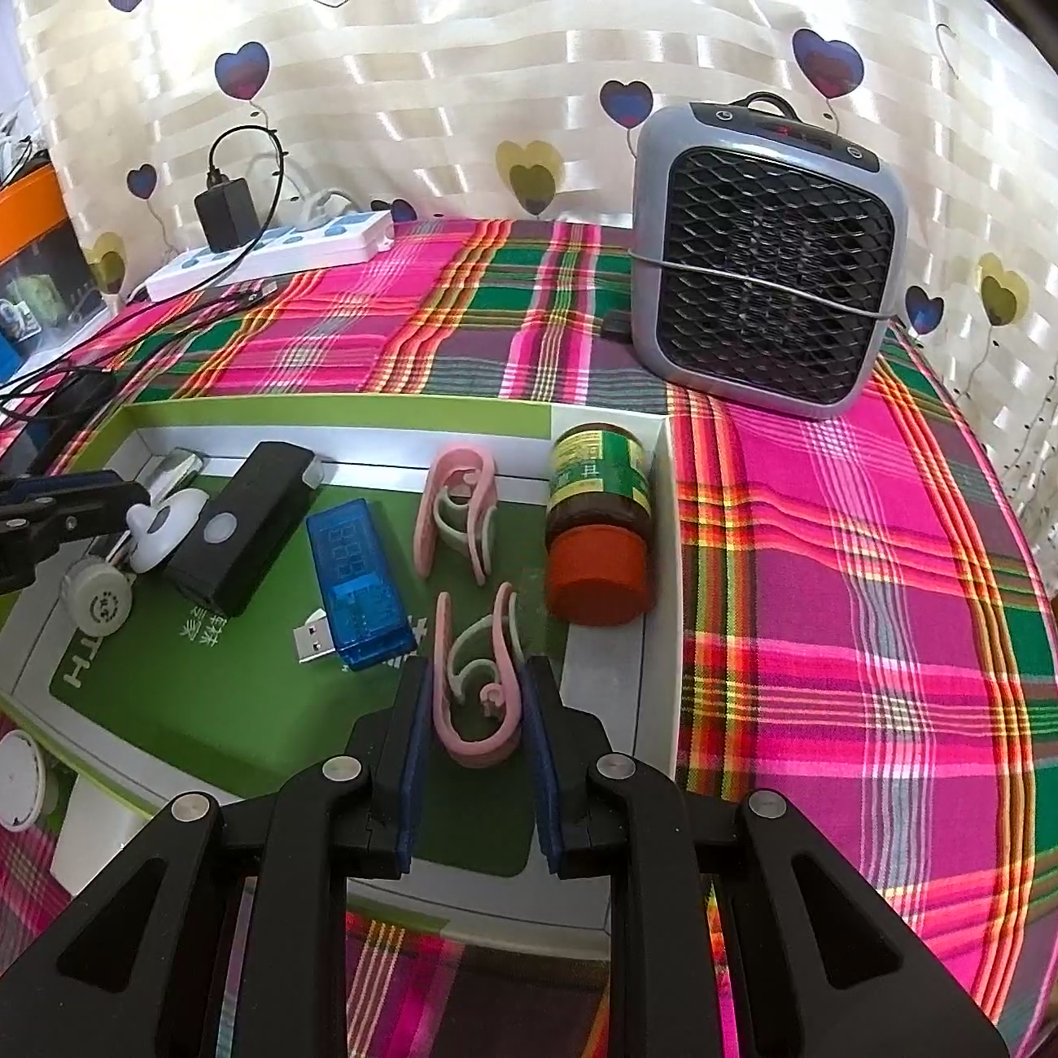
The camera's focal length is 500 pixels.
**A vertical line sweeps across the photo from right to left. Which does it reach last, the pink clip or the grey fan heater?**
the pink clip

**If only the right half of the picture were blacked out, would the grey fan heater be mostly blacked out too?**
yes

